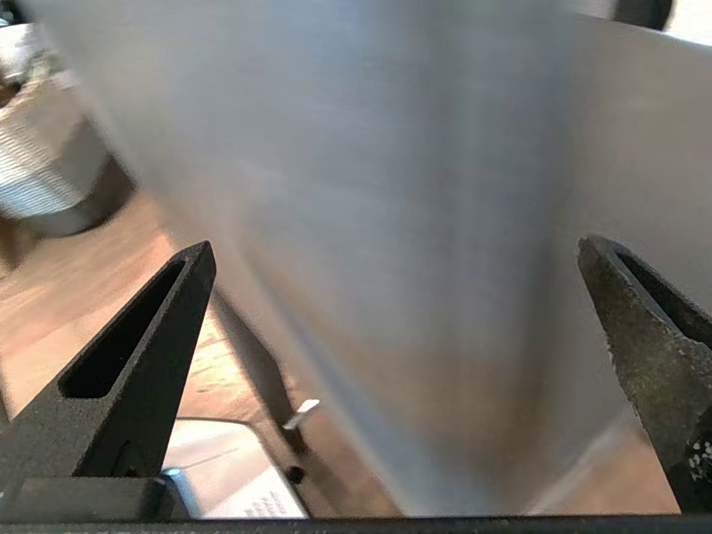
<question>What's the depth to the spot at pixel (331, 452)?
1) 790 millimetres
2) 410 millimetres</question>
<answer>1</answer>
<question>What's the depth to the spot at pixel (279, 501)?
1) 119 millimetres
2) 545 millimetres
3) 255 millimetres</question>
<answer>2</answer>
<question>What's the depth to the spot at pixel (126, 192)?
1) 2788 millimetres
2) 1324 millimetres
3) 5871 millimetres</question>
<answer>2</answer>
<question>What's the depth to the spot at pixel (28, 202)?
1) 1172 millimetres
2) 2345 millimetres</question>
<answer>1</answer>
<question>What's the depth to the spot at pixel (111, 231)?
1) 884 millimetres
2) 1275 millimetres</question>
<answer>2</answer>
